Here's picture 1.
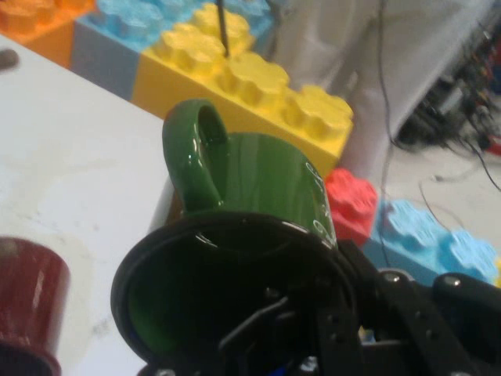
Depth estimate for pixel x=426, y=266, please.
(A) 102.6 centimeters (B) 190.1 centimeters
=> (A)
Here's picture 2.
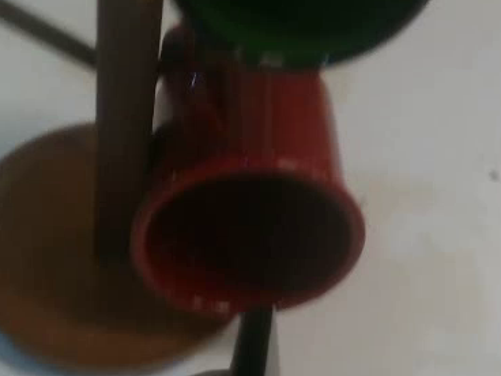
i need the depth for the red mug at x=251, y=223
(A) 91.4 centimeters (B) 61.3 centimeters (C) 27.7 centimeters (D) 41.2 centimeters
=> (D)
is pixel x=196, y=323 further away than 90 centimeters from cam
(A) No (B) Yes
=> (A)
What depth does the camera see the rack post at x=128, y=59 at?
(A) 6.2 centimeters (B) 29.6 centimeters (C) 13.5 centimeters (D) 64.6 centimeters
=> (B)
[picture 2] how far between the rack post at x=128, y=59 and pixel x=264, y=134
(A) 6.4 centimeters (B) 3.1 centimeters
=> (A)
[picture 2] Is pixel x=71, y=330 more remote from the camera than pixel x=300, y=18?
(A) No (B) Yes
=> (B)
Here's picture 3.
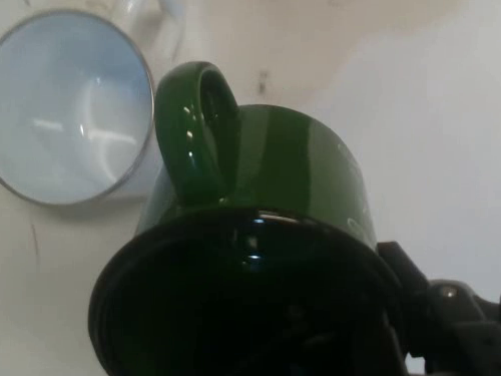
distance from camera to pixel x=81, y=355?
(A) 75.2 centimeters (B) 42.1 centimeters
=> (B)
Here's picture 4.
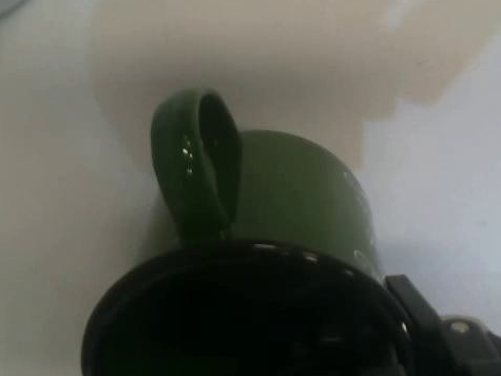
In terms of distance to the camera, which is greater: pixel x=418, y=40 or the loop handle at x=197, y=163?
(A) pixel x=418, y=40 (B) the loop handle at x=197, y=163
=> (A)
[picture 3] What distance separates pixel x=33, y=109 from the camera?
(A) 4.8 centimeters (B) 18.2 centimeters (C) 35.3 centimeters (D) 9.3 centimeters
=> (C)
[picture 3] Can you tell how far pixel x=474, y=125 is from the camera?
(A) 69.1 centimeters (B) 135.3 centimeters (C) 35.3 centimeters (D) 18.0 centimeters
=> (C)
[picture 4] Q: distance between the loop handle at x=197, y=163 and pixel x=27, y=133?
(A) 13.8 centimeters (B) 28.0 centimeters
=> (A)
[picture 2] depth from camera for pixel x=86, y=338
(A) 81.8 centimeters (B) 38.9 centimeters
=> (B)
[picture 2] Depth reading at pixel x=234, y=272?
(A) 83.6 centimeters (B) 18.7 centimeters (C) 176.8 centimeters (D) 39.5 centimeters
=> (D)
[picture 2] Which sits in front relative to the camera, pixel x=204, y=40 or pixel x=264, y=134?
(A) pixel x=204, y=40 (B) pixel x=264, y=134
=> (A)
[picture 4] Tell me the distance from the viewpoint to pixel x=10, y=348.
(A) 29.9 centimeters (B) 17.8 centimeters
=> (A)
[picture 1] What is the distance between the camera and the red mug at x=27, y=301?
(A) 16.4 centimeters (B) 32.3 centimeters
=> (B)
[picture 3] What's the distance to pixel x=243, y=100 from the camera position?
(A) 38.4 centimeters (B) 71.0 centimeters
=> (A)
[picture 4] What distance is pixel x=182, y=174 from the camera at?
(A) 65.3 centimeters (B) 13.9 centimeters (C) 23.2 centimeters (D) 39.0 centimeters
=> (B)
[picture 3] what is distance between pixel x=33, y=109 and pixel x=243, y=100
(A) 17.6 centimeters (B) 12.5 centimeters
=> (B)
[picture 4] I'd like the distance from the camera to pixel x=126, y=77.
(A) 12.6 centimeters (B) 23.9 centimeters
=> (B)
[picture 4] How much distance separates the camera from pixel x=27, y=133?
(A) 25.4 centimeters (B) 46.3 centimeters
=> (A)
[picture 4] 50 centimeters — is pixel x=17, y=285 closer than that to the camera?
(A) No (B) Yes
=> (B)
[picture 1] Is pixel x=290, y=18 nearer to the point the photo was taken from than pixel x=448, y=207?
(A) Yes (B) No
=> (A)
